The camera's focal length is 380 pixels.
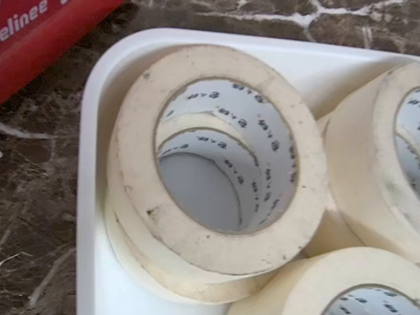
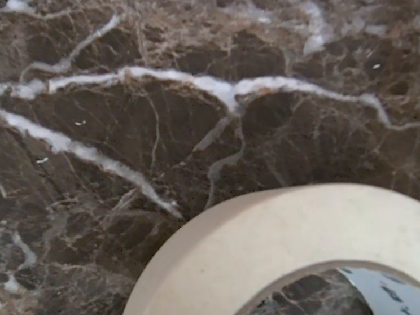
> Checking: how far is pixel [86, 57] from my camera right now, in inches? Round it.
Somewhere near 6 inches.
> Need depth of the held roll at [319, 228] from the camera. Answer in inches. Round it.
Close to 4 inches.
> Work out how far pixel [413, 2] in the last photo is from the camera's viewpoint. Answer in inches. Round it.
About 6 inches from the camera.
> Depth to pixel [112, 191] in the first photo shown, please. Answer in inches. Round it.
The depth is 7 inches.
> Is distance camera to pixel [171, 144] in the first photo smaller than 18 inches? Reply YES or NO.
YES.
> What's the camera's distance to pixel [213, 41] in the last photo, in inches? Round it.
Roughly 6 inches.
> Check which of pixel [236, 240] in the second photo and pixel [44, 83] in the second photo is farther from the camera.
Farther: pixel [44, 83] in the second photo
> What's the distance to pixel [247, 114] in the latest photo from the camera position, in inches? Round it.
Roughly 6 inches from the viewpoint.
